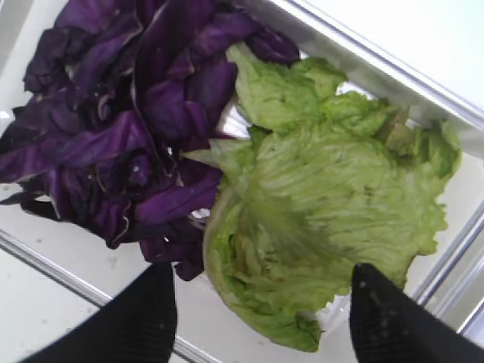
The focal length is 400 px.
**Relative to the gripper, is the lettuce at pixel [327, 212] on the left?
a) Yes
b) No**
b

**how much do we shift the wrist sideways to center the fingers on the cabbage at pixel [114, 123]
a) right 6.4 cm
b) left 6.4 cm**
b

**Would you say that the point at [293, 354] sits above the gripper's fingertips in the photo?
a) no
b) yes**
a

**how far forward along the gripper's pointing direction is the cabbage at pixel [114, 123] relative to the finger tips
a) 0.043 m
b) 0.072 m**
b

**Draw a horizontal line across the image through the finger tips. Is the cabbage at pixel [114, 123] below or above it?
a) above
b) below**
a

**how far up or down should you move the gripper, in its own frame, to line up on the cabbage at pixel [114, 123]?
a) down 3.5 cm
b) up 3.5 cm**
b

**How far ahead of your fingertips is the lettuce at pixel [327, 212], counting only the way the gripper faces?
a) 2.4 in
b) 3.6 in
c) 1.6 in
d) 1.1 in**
c

